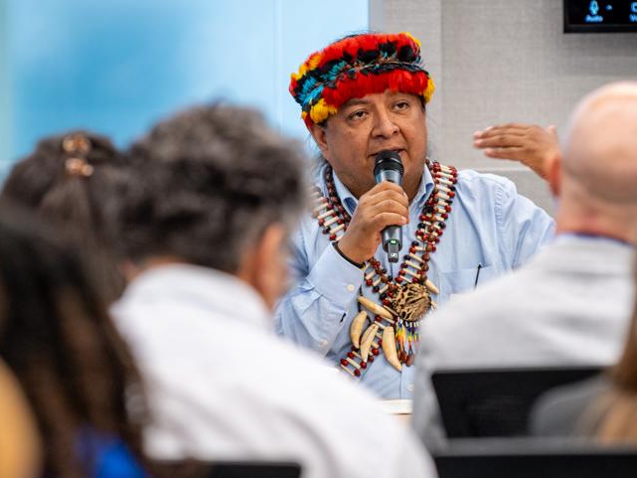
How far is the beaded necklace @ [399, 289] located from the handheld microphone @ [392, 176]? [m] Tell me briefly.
That's roughly 0.20 metres.
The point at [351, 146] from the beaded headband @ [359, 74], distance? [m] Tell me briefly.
It's about 0.13 metres.
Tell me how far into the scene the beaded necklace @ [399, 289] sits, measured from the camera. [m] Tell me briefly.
4.05 metres.
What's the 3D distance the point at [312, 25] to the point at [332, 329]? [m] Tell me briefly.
Best guess: 1.31 metres.
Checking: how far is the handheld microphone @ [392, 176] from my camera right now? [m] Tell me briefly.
4.02 metres or so.
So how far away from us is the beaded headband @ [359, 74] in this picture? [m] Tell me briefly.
4.17 metres, roughly.
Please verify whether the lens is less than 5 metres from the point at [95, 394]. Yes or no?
yes
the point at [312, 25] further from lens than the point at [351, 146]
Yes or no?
yes
